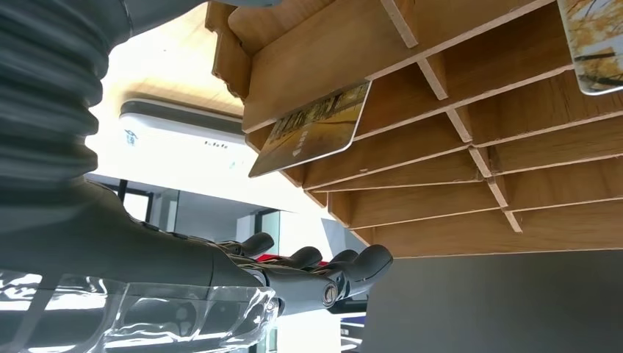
How far does the spot at (568, 76) lie from the point of view of this shot, in centimeters? Answer in JSON.
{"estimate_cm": 12.2}
I want the one farther from the camera, the spot at (596, 138) or the spot at (388, 139). Answer in JSON.
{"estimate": "spot at (388, 139)"}
The spot at (197, 122): more than 50 cm from the lens or not? Answer in JSON.
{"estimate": false}
